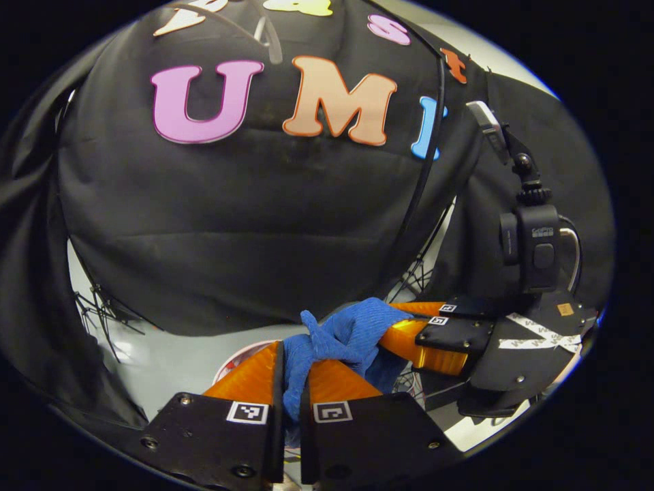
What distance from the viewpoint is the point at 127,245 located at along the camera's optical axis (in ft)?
1.440

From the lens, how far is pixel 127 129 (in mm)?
293

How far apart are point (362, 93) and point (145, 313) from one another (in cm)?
110.6

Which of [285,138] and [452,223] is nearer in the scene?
[285,138]

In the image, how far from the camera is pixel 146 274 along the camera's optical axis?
0.510m

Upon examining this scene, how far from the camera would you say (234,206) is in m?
0.523

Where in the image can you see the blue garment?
(356, 331)

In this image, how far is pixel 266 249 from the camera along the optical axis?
634 millimetres

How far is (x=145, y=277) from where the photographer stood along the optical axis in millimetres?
513

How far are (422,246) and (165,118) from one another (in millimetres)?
985

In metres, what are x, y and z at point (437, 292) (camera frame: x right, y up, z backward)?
(0.500, -0.228, -0.863)

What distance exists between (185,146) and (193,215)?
210mm

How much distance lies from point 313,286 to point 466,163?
851 mm

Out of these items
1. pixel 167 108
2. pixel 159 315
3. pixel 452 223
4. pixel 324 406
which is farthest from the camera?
pixel 452 223

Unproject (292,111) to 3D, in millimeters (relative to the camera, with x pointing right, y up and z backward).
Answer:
(-67, 364, -426)

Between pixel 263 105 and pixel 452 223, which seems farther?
pixel 452 223

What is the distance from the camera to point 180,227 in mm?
493

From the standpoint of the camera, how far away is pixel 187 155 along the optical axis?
40.4 cm
